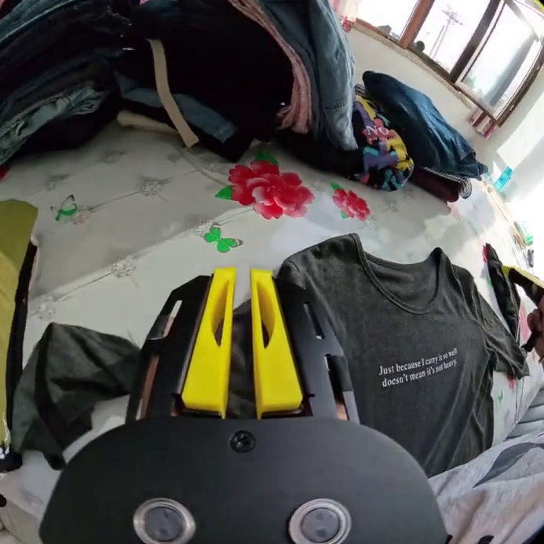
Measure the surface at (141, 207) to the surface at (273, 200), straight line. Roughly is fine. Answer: Around 212 millimeters
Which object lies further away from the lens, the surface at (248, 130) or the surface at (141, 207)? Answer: The surface at (248, 130)
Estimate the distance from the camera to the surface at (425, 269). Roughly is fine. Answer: Around 396 millimeters
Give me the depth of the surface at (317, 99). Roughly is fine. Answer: Around 294 millimeters
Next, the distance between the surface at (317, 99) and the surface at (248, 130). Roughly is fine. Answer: Around 133 millimeters
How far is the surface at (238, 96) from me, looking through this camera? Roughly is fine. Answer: Around 289 millimeters
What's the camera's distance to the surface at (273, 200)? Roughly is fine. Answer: Around 360 millimeters
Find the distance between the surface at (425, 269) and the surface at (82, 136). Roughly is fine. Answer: Around 709 millimeters
